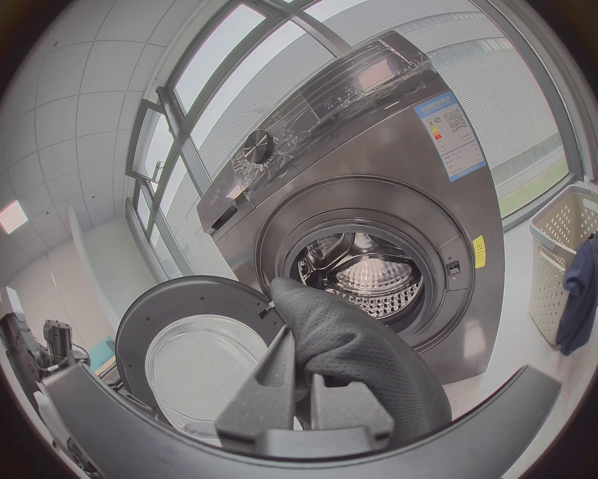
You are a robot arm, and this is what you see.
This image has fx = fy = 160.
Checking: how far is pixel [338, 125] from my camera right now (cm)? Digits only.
19.5
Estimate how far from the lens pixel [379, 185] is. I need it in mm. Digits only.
213
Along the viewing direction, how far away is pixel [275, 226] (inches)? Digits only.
12.7
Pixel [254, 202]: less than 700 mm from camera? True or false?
True.
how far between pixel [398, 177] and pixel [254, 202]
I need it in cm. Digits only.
25.5
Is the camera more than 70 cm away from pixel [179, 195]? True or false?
True.
